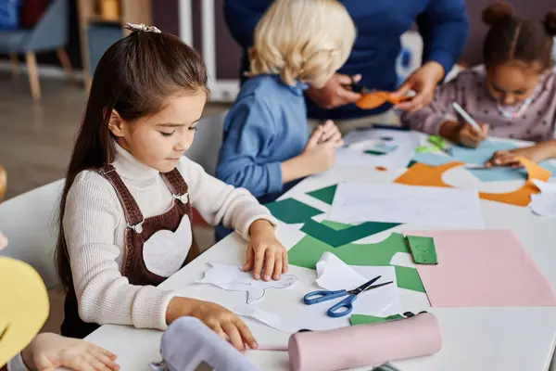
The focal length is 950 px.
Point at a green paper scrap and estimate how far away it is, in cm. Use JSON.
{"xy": [359, 257], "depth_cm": 153.0}
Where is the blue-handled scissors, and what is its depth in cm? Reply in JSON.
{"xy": [339, 294], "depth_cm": 139.1}
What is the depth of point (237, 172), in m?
1.86
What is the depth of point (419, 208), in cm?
173.8
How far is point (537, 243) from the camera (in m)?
1.60
